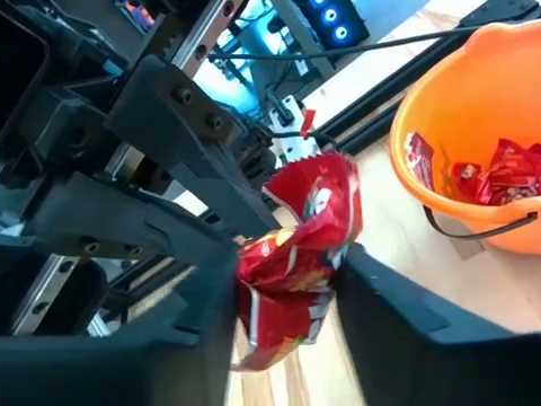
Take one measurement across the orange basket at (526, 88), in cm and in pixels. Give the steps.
Actual size ≈ 17.6 cm
Edge pixels: (506, 25), (506, 249)
Size in pixels = 249 - 25 = 224 px
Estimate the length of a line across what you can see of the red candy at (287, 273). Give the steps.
Actual size ≈ 6.1 cm
Edge pixels: (250, 370), (334, 153)
Size in pixels = sqrt((334 - 250)^2 + (370 - 153)^2) = 233 px
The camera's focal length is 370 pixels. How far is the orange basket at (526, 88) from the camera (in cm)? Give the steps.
Depth = focal length * actual size / size in pixels = 370 * 17.6 / 224 = 29.1 cm
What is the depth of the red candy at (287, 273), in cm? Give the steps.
Depth = focal length * actual size / size in pixels = 370 * 6.1 / 233 = 9.7 cm
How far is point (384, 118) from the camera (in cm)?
47.4
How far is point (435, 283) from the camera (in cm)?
35.4
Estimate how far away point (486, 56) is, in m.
0.30
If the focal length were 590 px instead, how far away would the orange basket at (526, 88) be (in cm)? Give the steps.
Depth = focal length * actual size / size in pixels = 590 * 17.6 / 224 = 46.4 cm
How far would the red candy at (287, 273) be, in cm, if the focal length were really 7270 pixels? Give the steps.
Depth = focal length * actual size / size in pixels = 7270 * 6.1 / 233 = 190.3 cm
